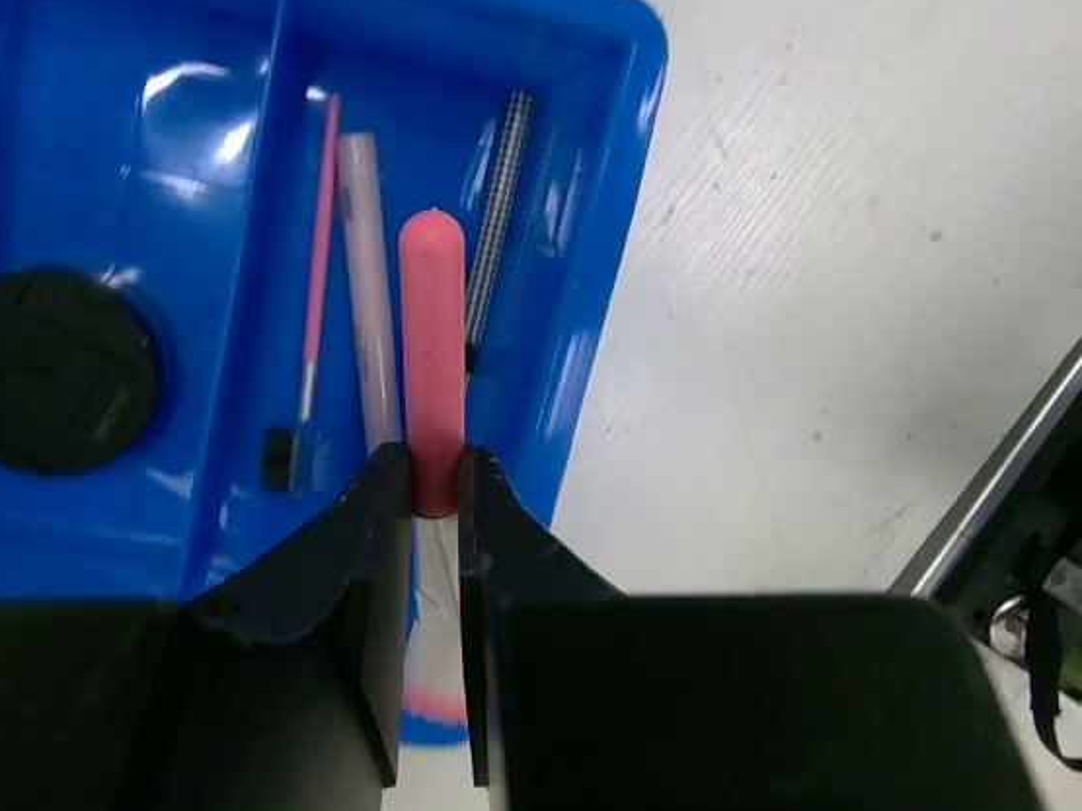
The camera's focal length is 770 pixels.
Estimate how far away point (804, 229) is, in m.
0.280
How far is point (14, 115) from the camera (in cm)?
22.1
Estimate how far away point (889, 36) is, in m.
0.268
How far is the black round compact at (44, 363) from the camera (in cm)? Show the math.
Real size ~ 5.9 cm
Endpoints: (44, 270), (44, 472)
Apparent size = 472 - 270 = 202 px
Distance = focal length * real size / apparent size = 770 * 5.9 / 202 = 22.5 cm
